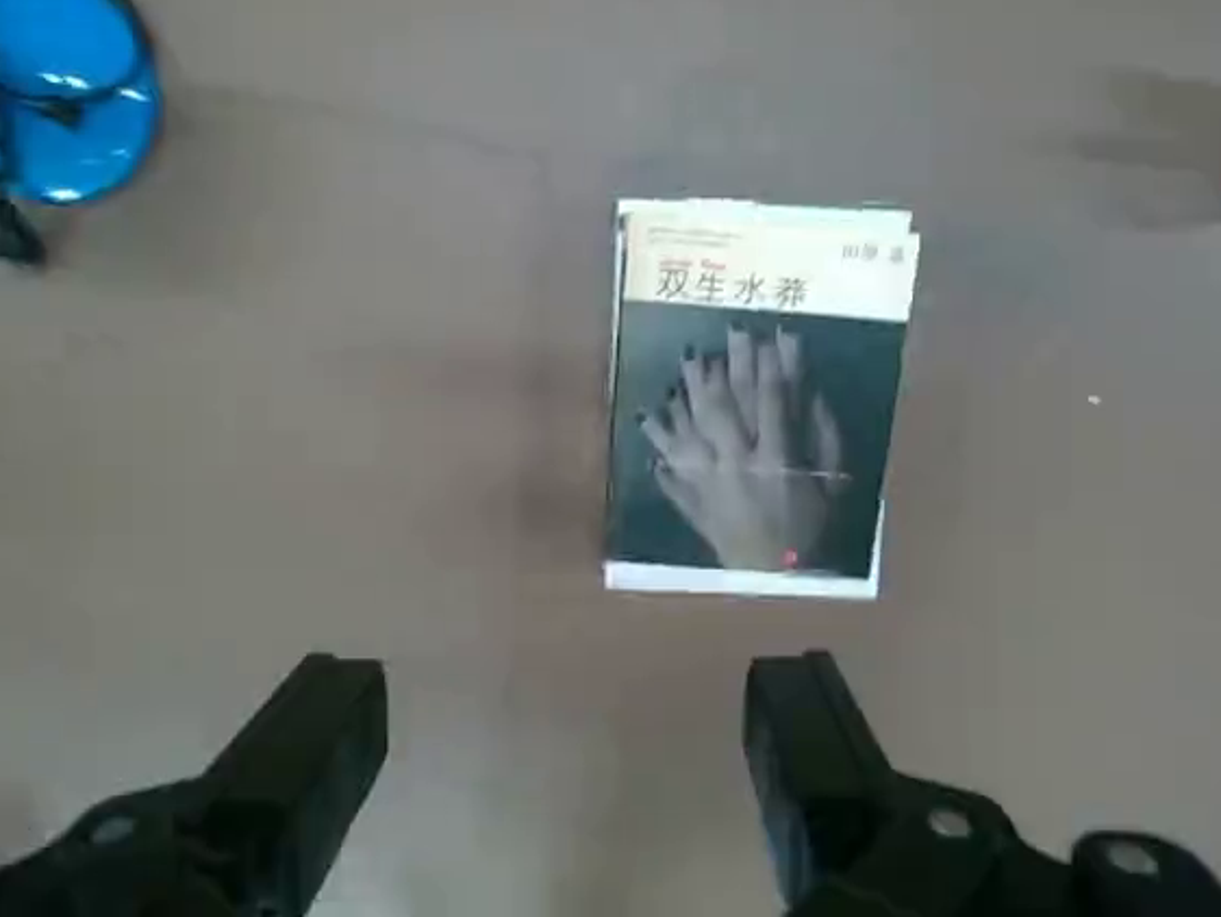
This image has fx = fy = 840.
Measured across, the book at (761, 313) comes to 17 cm.
Tip to tip, the book at (761, 313) measures about 24 cm.
Judging by eye, the book at (761, 313) is 48 cm from the camera.
